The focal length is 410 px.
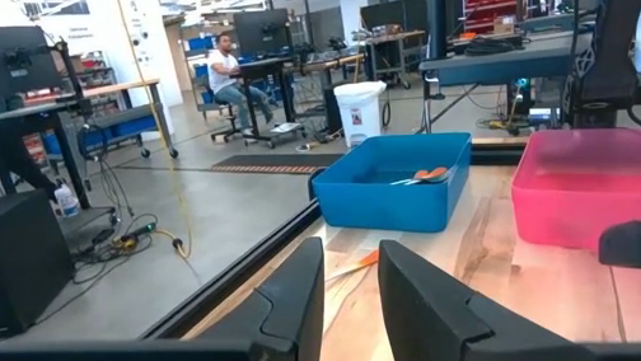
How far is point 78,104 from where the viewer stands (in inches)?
112.91

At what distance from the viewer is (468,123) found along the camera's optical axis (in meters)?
3.49

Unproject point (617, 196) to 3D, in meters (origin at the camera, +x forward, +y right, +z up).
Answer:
(0.393, 0.283, -0.015)

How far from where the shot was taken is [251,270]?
1.627ft

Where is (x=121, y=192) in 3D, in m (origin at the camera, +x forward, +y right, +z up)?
(4.036, -1.977, -0.120)

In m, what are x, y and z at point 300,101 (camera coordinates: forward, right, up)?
(5.632, -0.273, 1.082)

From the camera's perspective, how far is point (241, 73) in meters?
4.66

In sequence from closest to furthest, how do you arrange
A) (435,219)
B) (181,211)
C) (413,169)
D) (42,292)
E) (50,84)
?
(435,219) → (413,169) → (42,292) → (50,84) → (181,211)

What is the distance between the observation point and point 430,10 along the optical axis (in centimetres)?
113.6

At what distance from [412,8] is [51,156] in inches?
175.96

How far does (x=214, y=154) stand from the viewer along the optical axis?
195.98 inches

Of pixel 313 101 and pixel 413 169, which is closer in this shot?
pixel 413 169

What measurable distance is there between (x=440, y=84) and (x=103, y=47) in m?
5.23

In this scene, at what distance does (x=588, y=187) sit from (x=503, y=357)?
0.64 metres

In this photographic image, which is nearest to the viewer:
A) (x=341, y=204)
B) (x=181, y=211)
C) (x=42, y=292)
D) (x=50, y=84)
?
(x=341, y=204)

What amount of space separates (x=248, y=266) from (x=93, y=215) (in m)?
3.16

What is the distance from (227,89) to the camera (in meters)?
4.94

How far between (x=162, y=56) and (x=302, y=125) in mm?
2161

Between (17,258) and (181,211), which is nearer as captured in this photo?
(17,258)

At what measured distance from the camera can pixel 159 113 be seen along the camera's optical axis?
510.5 centimetres

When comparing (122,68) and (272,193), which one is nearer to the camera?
(272,193)

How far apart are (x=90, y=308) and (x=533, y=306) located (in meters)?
2.36

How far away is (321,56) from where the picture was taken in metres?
5.28
